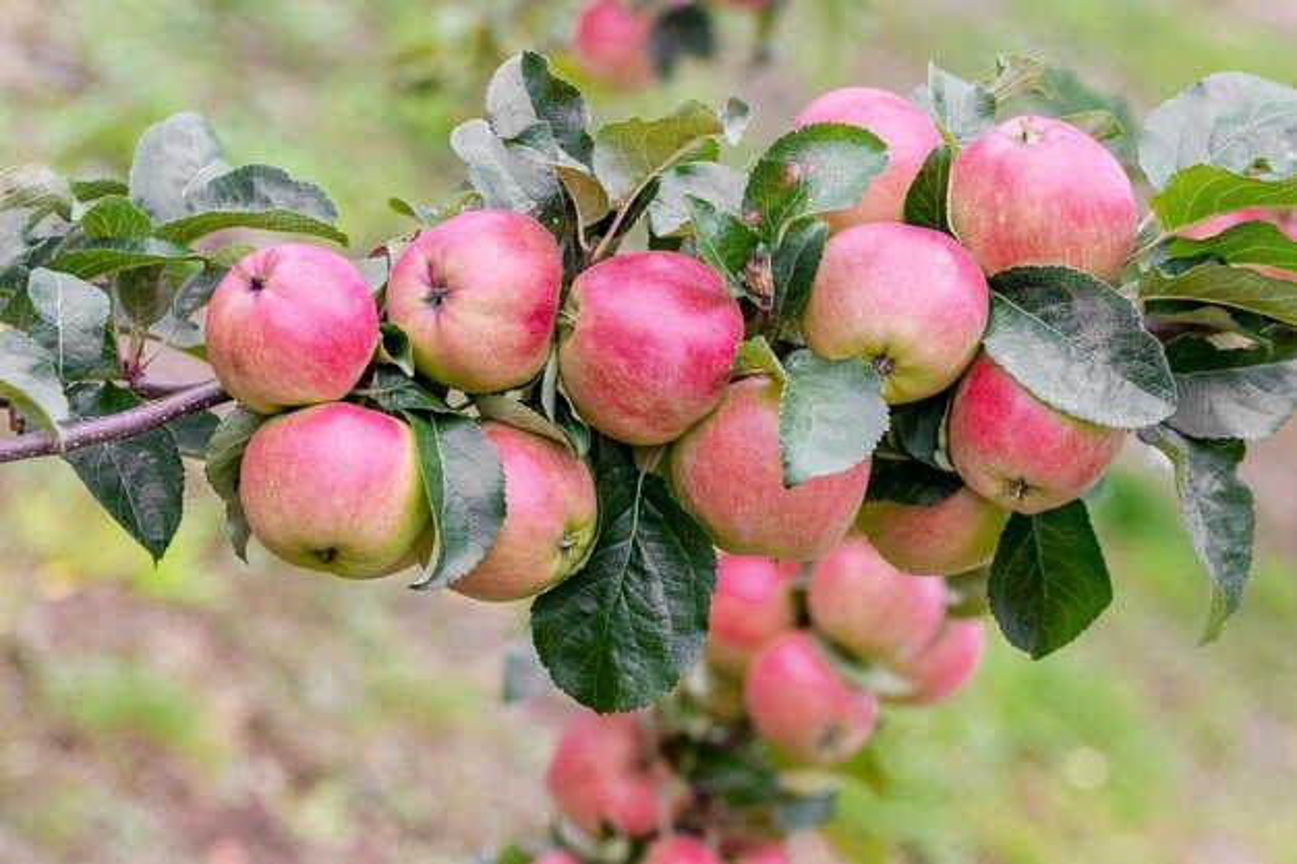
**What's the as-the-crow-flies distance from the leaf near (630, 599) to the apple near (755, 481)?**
roughly 63 millimeters

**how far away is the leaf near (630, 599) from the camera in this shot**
roughly 863 millimeters

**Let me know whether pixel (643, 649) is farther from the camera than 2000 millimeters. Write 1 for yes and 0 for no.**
0

